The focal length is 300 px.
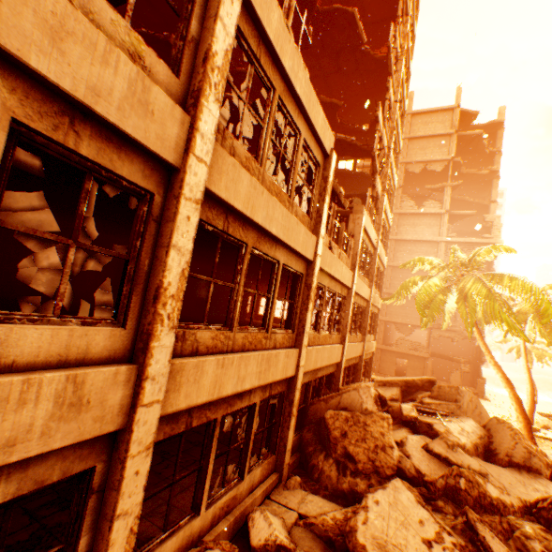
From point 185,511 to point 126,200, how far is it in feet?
20.1

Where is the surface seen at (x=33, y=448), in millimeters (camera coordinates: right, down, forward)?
(-2024, 1439, 2452)

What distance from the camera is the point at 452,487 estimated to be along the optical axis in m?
6.45

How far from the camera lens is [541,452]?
9162 mm

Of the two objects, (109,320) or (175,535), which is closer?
(109,320)

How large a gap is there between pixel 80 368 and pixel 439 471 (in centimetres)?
884

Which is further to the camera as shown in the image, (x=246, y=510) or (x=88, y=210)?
(x=88, y=210)

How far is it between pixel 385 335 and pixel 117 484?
3879 cm

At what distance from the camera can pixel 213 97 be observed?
390 cm

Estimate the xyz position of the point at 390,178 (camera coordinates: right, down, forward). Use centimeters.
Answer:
(769, -654, 2040)

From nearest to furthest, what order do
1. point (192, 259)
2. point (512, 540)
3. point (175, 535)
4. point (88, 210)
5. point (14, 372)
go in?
1. point (14, 372)
2. point (175, 535)
3. point (512, 540)
4. point (88, 210)
5. point (192, 259)

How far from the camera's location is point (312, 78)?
21615 millimetres

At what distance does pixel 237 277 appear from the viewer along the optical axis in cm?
525

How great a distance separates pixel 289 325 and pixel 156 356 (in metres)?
4.71

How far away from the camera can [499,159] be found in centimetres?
3602

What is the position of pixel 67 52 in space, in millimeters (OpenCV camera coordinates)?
(-1684, -1802, 2440)

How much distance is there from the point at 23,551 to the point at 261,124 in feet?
24.8

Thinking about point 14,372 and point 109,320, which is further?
point 109,320

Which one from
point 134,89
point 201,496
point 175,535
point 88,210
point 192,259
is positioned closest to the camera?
point 134,89

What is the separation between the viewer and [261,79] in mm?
5373

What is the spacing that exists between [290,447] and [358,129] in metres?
21.5

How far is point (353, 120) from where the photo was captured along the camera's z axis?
81.6ft

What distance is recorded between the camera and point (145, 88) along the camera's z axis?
3.10 meters
